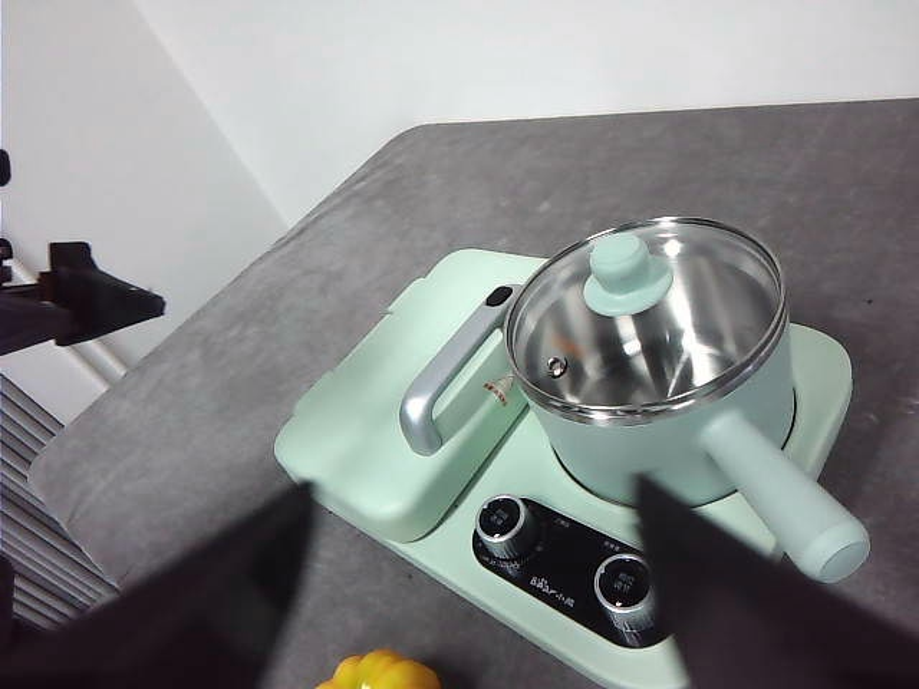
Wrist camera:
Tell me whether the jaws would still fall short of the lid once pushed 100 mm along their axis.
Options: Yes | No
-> Yes
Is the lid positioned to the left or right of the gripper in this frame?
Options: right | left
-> right
